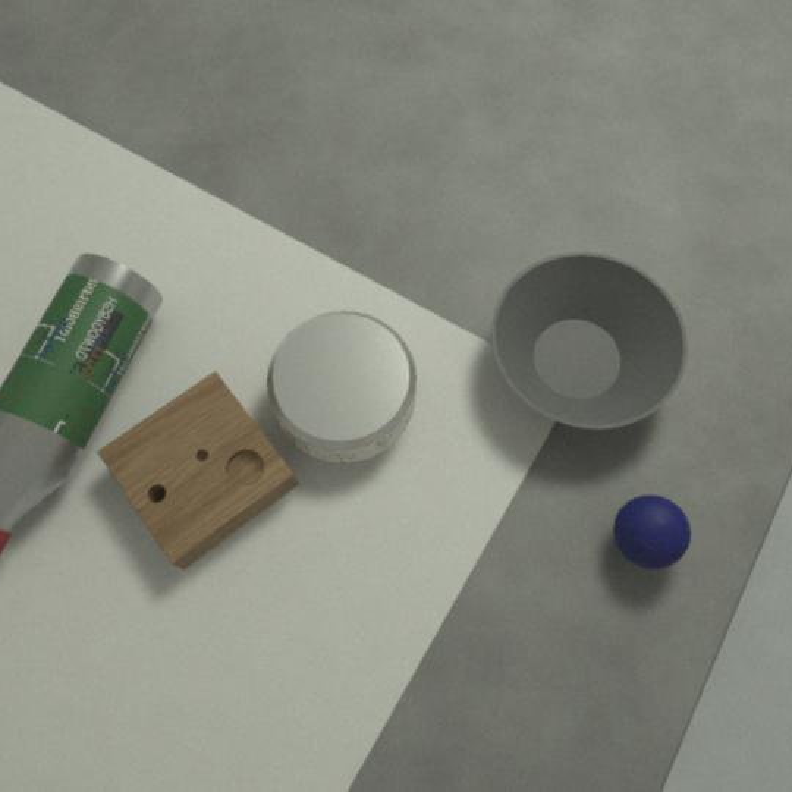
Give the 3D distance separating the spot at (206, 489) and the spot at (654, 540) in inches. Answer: 9.4 in.
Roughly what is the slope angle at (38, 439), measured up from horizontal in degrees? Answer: 37 degrees.
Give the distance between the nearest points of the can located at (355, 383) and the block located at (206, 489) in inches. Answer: 0.4 in.
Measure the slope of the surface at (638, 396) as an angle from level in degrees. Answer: 49 degrees.
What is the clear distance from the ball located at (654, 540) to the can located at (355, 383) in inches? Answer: 5.0 in.
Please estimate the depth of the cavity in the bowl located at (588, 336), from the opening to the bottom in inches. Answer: 1.2 in.
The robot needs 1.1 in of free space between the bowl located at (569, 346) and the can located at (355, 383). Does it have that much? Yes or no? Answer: Yes.
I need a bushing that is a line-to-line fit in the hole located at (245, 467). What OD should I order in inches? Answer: 0.8 in.
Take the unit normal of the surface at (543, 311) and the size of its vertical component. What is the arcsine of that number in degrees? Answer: 42 degrees.
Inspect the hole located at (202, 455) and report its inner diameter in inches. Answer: 0.3 in.
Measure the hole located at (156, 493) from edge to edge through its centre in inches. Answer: 0.4 in.
